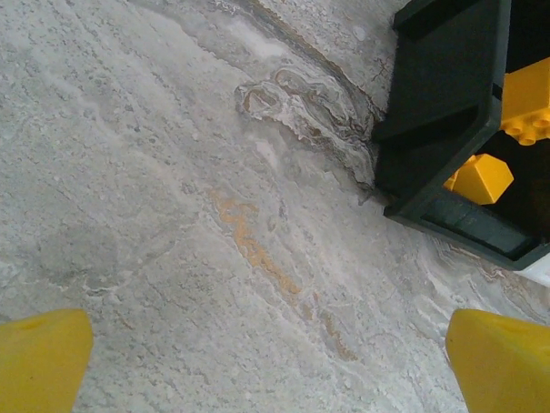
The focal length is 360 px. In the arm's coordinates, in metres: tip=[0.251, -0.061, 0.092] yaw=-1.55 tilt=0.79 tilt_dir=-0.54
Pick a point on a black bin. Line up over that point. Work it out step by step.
Black bin: pixel (472, 30)
Where the gripper would land: (185, 302)
Error right in the picture ~ 0.130 m
Error up in the picture ~ 0.139 m
Picture right, in the arm's axes = (cos(yaw), sin(yaw)) = (cos(-1.55), sin(-1.55)) = (0.021, -1.000)
Picture up, in the arm's axes = (-sin(yaw), cos(yaw)) = (1.000, 0.021)
Move = error right * picture right + error up * picture up = 0.130 * (0.021, -1.000) + 0.139 * (1.000, 0.021) = (0.142, -0.127) m
Goal = tip + move = (0.251, -0.061) + (0.142, -0.127) = (0.393, -0.188) m
Length of the move = sqrt(0.142**2 + (-0.127)**2) = 0.191 m
Lined up to begin with (within 0.02 m)? 0.191 >= 0.02, so no
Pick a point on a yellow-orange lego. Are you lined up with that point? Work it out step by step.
Yellow-orange lego: pixel (526, 85)
Where the gripper would land: (185, 302)
Error right in the picture ~ 0.200 m
Error up in the picture ~ 0.130 m
Picture right, in the arm's axes = (cos(yaw), sin(yaw)) = (cos(-1.55), sin(-1.55)) = (0.021, -1.000)
Picture up, in the arm's axes = (-sin(yaw), cos(yaw)) = (1.000, 0.021)
Move = error right * picture right + error up * picture up = 0.200 * (0.021, -1.000) + 0.130 * (1.000, 0.021) = (0.134, -0.197) m
Goal = tip + move = (0.251, -0.061) + (0.134, -0.197) = (0.385, -0.258) m
Length of the move = sqrt(0.134**2 + (-0.197)**2) = 0.238 m
Lined up (within 0.02 m)? 0.238 >= 0.02, so no
